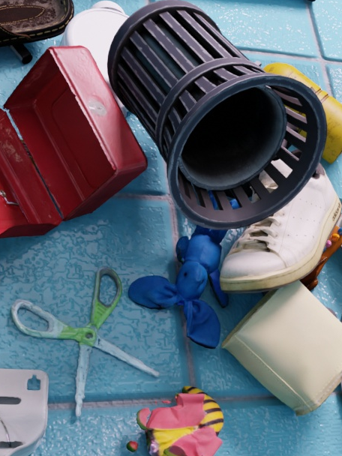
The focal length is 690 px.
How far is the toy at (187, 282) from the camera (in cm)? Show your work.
Edges: (197, 225), (197, 344)
Real size ≈ 13.3 cm
Apparent size = 344 - 225 = 119 px
Depth = focal length · real size / apparent size = 690 · 13.3 / 119 = 77.1 cm
